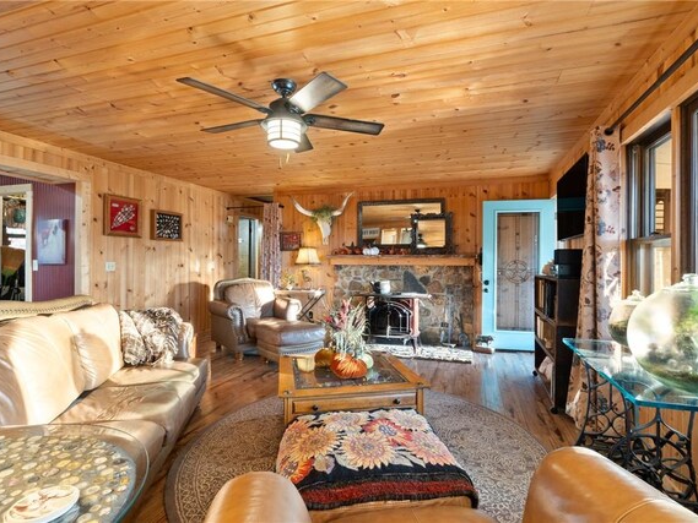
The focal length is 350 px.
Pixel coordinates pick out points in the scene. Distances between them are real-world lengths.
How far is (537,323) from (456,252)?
168 centimetres

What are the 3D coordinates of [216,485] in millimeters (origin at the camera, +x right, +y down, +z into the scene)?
(-713, 1216, 1936)

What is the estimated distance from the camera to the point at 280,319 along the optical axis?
464 cm

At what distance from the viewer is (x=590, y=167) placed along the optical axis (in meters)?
2.51

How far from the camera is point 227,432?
8.20 feet

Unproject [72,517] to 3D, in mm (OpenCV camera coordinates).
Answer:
(-684, 638, 903)

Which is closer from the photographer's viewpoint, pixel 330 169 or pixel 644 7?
pixel 644 7

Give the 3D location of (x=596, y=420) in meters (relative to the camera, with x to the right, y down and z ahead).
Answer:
(1.75, 1.12, 2.41)

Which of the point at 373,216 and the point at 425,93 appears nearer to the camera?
the point at 425,93

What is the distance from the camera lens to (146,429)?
69.0 inches

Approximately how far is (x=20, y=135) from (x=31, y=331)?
8.67 ft

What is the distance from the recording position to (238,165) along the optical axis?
4.50 m

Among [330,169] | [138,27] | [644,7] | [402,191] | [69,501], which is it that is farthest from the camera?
[402,191]

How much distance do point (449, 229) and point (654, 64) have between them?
3298mm

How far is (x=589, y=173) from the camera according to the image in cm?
254

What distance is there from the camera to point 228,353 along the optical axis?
15.2 ft

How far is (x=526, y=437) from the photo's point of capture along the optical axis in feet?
7.88

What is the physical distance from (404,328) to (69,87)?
419 cm

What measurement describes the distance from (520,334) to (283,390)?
3680 millimetres

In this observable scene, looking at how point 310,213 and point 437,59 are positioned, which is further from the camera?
point 310,213

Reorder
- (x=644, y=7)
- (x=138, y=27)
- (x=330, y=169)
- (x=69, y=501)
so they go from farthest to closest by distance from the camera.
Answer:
(x=330, y=169)
(x=138, y=27)
(x=644, y=7)
(x=69, y=501)

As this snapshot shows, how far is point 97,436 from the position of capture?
133 centimetres

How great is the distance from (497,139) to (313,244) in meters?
3.38
